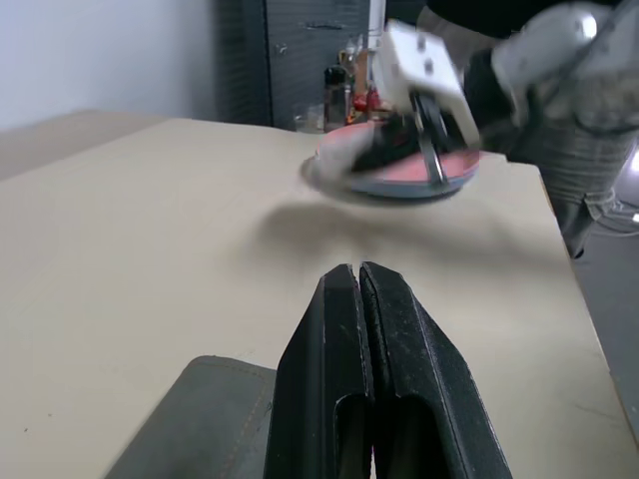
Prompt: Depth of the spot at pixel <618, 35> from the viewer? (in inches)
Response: 10.4 inches

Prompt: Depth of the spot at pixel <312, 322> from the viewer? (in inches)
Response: 2.9 inches

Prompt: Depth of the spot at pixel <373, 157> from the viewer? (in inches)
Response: 12.6 inches

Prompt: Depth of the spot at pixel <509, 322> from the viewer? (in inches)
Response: 10.1 inches

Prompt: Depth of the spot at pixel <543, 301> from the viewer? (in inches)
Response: 10.9 inches

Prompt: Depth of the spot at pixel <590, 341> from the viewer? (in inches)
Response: 9.6 inches

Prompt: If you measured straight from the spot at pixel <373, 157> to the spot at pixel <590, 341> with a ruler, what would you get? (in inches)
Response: 7.8 inches

